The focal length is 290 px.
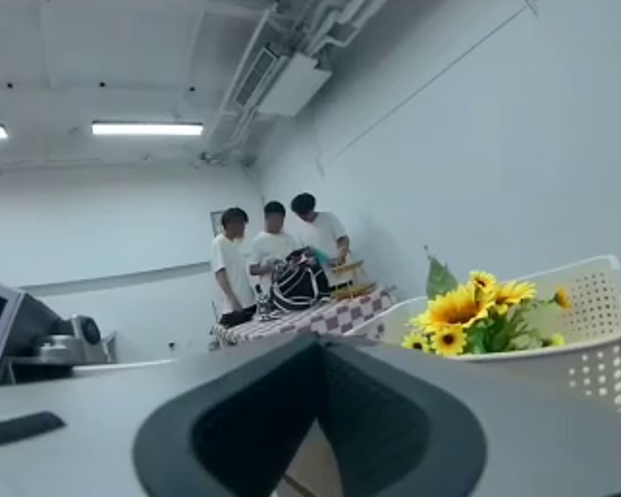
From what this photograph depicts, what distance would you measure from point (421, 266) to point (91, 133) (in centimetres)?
419.4

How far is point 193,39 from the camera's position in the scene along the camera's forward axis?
6.695 feet

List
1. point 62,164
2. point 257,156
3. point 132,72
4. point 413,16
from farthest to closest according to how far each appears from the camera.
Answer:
point 257,156
point 62,164
point 132,72
point 413,16

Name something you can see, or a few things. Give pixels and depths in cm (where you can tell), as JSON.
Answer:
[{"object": "flowers", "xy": [475, 311], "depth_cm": 31.3}, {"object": "basket", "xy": [585, 336]}]

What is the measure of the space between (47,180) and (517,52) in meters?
5.178

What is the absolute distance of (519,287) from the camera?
0.314m

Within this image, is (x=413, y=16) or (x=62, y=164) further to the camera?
(x=62, y=164)

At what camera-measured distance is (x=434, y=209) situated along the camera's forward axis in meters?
2.118

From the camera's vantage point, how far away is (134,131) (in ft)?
8.579

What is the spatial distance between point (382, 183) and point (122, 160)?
3511 mm

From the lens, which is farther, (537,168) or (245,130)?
(245,130)

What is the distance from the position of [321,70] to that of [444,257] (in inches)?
79.62

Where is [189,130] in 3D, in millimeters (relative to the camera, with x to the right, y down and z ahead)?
(-1338, -1256, 2866)

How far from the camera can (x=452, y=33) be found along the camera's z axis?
1.583m

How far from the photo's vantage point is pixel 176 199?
3945 millimetres

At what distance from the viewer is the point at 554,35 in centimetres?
107.4

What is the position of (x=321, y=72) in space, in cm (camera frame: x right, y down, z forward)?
(9.7, -167.2, 243.2)

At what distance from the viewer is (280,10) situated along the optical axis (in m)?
1.601
